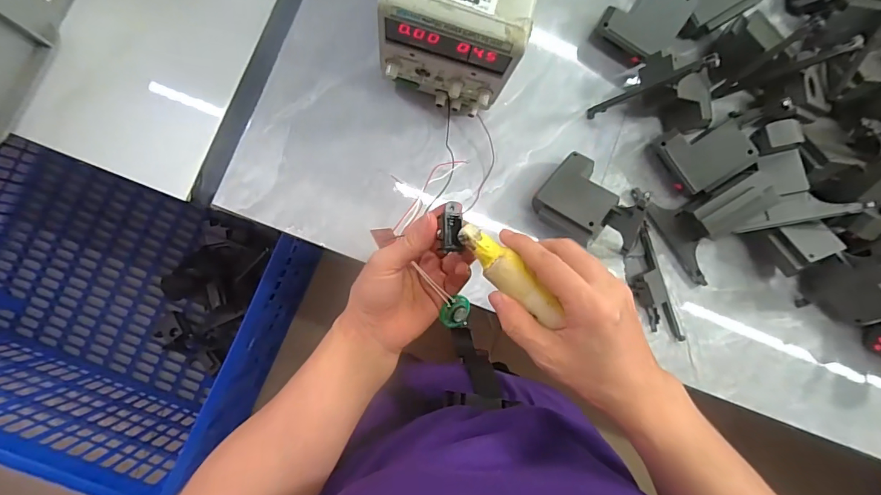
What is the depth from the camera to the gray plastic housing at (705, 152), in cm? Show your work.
Opposite edges: (670, 172), (741, 129)
Physical span parallel to the image plane: about 9.2 cm
Span in the image = sqrt((741 - 670)^2 + (172 - 129)^2) = 83 px
Focal length: about 430 px
Distance = focal length * physical span / span in the image = 430 * 9.2 / 83 = 47.7 cm
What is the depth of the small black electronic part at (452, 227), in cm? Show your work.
Opposite edges: (449, 201), (450, 252)
Physical span parallel to the image plane: about 3.6 cm
Span in the image = sqrt((450 - 449)^2 + (252 - 201)^2) = 51 px
Distance = focal length * physical span / span in the image = 430 * 3.6 / 51 = 30.4 cm
